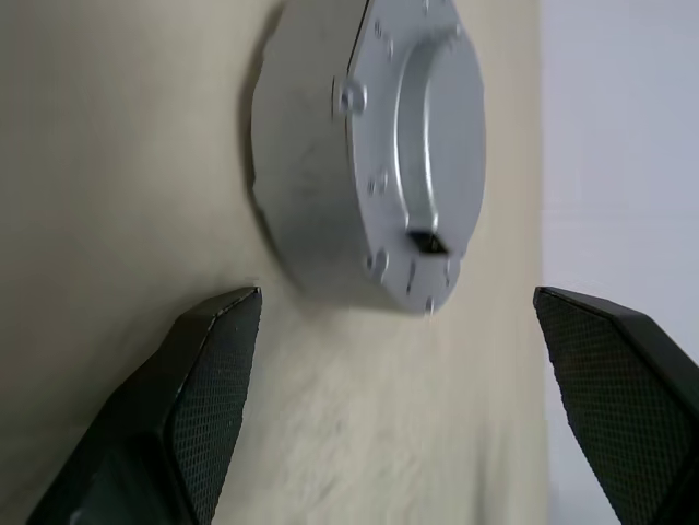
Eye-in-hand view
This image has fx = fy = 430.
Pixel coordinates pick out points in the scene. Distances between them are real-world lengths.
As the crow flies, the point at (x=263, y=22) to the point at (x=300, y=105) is 0.035m.
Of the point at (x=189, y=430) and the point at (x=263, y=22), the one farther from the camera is the point at (x=263, y=22).
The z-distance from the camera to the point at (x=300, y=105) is 0.091m.
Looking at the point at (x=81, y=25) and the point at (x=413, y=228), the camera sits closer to the point at (x=81, y=25).
